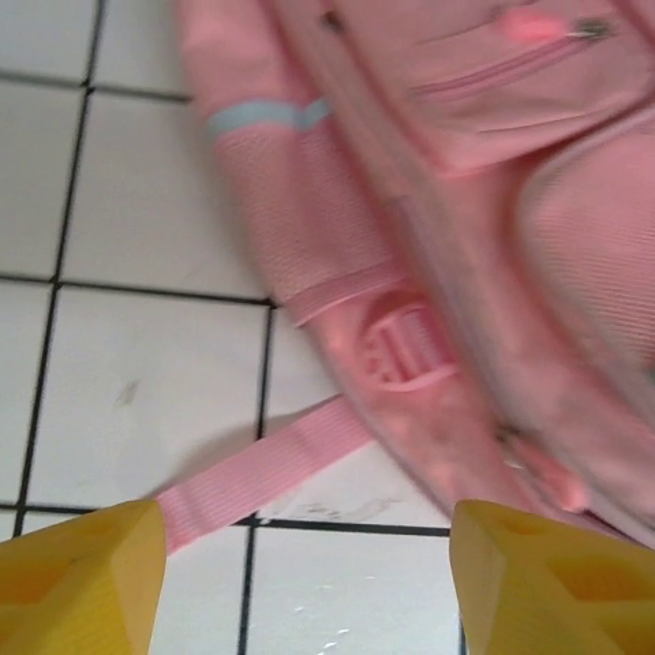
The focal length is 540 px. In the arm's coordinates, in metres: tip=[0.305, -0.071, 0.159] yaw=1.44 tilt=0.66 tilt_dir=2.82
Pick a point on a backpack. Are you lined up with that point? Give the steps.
Backpack: at (486, 187)
Where the gripper would land if it went straight down: (253, 468)
Gap right in the image ~ 0.088 m
Gap up in the image ~ 0.112 m
Image right, in the arm's axes = (cos(yaw), sin(yaw)) = (cos(1.44), sin(1.44)) = (0.130, 0.991)
Image up, in the arm's axes = (-sin(yaw), cos(yaw)) = (-0.991, 0.130)
Move = gap right * image right + gap up * image up = 0.088 * (0.130, 0.991) + 0.112 * (-0.991, 0.130) = (-0.100, 0.102) m
Target = tip + move = (0.305, -0.071) + (-0.100, 0.102) = (0.205, 0.031) m
Distance to move = sqrt((-0.100)**2 + 0.102**2) = 0.143 m
Lined up (within 0.02 m)? 0.143 >= 0.02, so no
